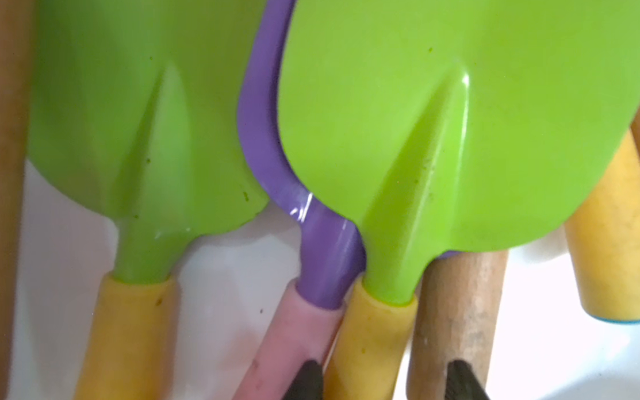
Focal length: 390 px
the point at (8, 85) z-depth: 0.083 metres.
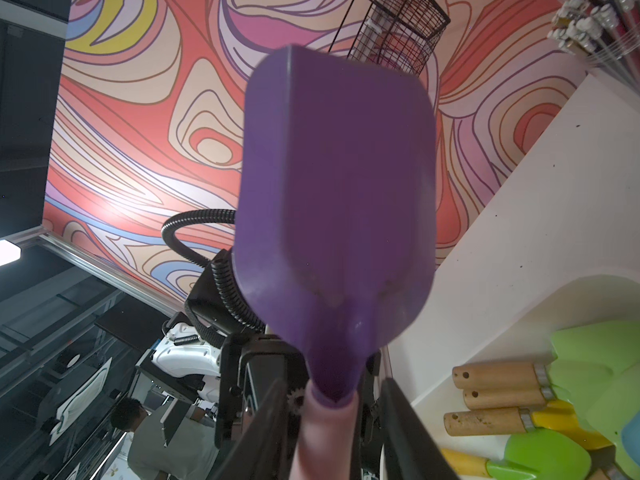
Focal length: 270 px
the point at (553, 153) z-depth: 0.435 metres.
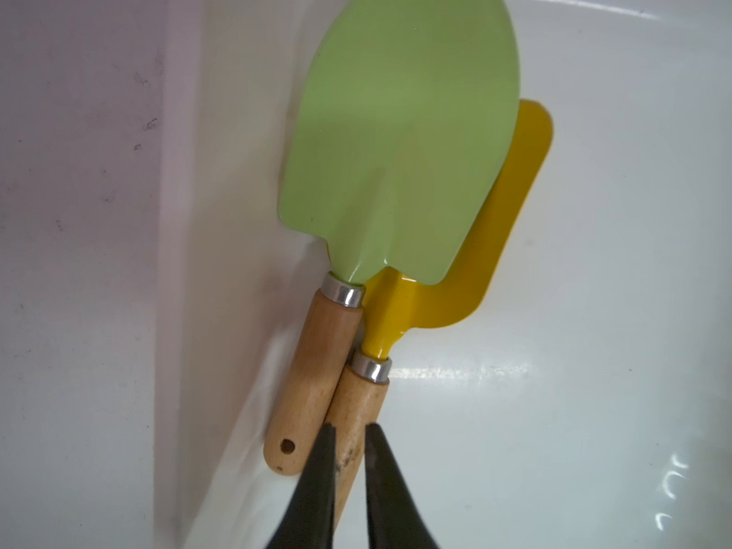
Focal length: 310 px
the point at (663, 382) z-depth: 0.155 metres.
